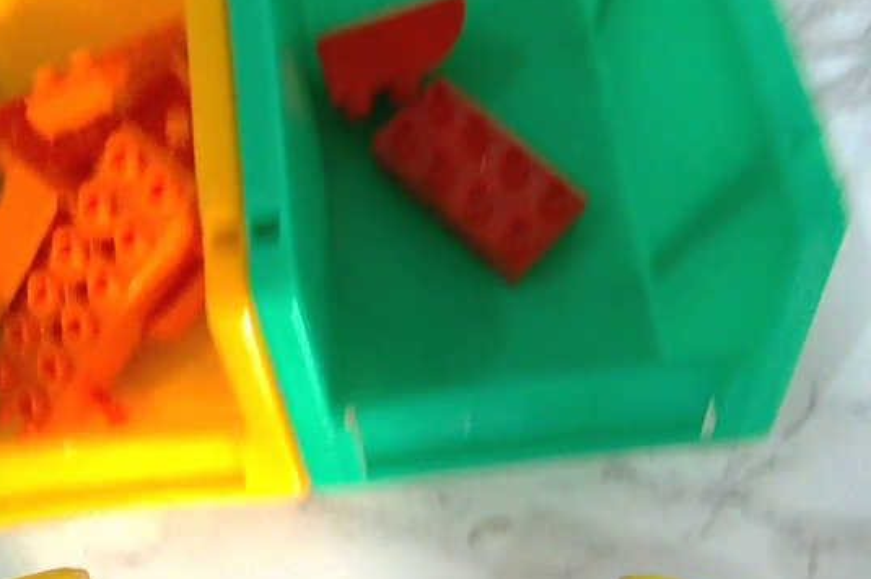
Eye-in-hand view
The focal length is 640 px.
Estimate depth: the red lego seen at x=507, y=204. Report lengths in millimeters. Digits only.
196

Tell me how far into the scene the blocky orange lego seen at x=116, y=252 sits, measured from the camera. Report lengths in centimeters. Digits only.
18.5

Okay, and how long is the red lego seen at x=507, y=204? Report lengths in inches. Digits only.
2.5

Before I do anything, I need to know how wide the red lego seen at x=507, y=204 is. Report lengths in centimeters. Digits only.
3.2

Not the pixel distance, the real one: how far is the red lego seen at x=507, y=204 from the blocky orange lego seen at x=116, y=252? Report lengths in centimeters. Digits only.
11.8

